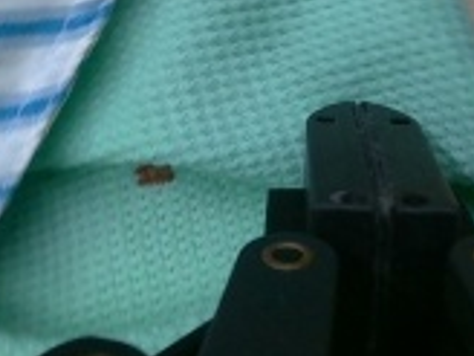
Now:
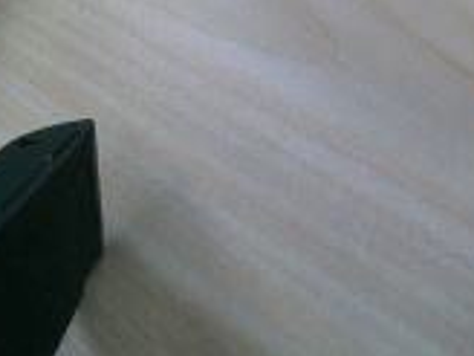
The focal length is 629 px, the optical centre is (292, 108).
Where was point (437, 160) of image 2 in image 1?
out of view
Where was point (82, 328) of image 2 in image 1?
hidden
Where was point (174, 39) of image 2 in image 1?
out of view
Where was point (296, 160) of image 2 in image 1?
out of view
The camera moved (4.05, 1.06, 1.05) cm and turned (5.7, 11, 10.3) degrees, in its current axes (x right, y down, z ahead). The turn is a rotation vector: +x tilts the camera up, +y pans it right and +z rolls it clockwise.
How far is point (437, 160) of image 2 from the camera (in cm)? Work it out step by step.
Match in image 1: out of view, so can't triangulate
Depth by eye ≈ 10.8 cm
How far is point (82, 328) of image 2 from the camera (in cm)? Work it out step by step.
Match in image 1: hidden, so can't triangulate
Depth by eye ≈ 9.6 cm
